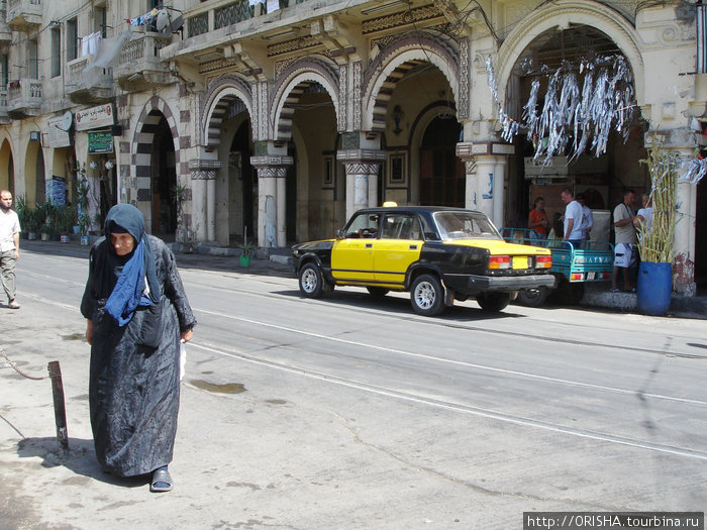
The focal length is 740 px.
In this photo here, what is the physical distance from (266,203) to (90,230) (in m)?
12.7

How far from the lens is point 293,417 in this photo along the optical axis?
5969mm

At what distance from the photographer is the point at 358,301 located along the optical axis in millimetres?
13320

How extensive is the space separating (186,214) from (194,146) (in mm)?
2457

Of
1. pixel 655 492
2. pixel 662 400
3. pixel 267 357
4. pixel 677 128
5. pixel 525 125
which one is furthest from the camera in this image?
pixel 525 125

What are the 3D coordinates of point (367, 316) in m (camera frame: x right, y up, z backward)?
(0.21, -0.80, -11.45)

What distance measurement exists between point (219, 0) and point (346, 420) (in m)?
18.8

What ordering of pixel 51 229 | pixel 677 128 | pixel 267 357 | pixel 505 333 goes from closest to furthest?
1. pixel 267 357
2. pixel 505 333
3. pixel 677 128
4. pixel 51 229

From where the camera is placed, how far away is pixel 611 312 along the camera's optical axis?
12727 millimetres

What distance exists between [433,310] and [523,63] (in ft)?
21.2

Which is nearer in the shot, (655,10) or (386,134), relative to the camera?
(655,10)

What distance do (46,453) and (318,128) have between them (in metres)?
22.7

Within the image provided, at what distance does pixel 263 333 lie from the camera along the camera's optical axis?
32.3 feet

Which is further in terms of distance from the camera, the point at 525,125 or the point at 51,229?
the point at 51,229

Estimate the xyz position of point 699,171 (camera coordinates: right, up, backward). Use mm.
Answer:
(5769, 1566, -12297)

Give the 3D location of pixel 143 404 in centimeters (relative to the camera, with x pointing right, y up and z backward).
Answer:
(-126, -84, -444)

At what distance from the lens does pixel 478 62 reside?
51.2ft

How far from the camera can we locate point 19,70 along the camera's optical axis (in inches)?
1484

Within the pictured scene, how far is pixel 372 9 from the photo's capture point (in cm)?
1706

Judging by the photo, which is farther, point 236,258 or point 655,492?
point 236,258

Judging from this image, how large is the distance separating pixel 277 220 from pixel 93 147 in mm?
12239

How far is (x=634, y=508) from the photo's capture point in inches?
163

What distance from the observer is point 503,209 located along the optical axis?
52.9ft
